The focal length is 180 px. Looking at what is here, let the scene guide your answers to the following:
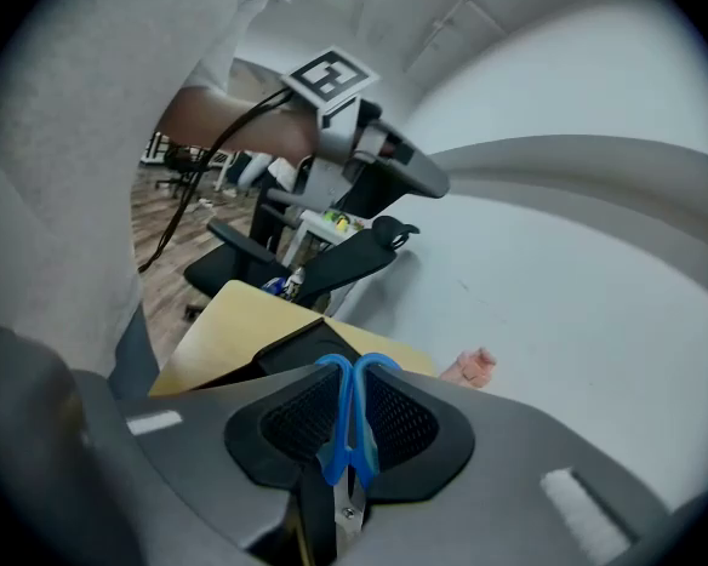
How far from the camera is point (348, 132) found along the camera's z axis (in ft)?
0.40

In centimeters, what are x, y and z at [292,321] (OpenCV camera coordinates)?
(-13.5, 8.6, 38.9)

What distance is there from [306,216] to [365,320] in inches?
34.45

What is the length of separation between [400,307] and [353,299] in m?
0.57

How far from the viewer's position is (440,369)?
0.53 meters

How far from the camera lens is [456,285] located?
62.3 centimetres

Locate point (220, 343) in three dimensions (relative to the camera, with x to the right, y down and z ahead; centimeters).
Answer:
(-22.8, 10.5, 26.5)

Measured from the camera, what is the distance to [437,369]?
1.775 feet

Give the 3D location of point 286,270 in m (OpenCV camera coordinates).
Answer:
(-0.451, -0.081, 1.183)

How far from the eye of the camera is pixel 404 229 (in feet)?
2.39

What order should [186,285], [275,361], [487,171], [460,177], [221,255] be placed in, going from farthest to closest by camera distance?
[186,285] → [221,255] → [460,177] → [487,171] → [275,361]

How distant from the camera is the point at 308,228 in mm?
1312

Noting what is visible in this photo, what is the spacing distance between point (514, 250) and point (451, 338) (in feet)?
1.15

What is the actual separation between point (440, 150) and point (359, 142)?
3.082ft

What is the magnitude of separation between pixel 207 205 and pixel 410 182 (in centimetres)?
345.1

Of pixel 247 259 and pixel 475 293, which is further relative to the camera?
pixel 247 259

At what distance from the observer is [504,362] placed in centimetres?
37.5

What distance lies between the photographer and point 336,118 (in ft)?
0.38

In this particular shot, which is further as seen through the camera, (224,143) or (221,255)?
(221,255)

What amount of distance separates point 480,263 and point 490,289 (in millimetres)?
108

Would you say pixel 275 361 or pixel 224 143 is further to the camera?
pixel 275 361

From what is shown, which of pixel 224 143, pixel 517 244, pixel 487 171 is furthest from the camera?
pixel 487 171

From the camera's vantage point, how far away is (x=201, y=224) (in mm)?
1918
